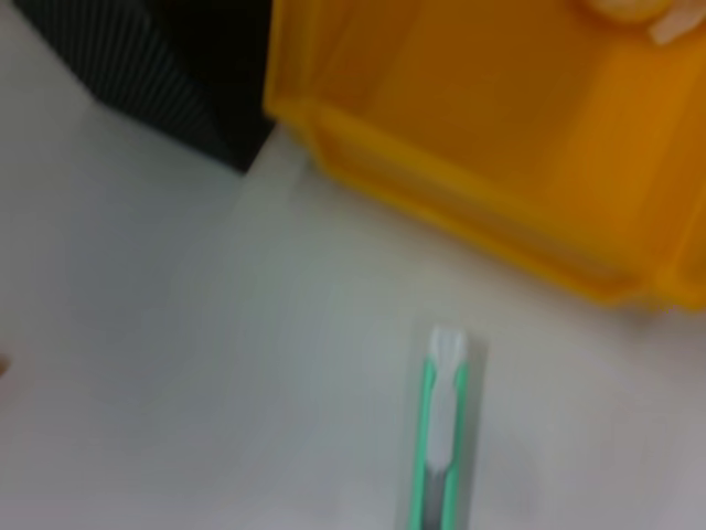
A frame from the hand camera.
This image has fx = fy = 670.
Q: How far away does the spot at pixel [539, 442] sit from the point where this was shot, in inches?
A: ~9.4 inches
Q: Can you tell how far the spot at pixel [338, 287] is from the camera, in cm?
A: ~25.5 centimeters
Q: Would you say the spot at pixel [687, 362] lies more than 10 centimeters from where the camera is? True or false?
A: True
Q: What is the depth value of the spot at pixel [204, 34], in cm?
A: ~18.8 centimeters
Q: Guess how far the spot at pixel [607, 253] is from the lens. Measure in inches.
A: ~7.8 inches
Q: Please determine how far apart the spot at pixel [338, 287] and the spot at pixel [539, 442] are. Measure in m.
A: ~0.092 meters
